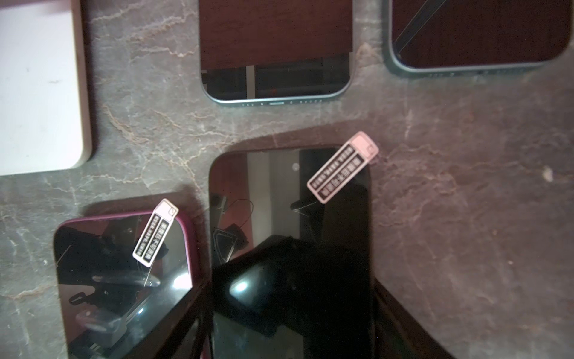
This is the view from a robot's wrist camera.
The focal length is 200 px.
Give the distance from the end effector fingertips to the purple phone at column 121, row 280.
around 7.8 centimetres

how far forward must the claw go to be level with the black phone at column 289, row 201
around 0.7 centimetres

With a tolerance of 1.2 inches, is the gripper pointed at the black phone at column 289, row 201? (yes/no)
no

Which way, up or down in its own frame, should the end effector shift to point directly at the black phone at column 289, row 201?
up

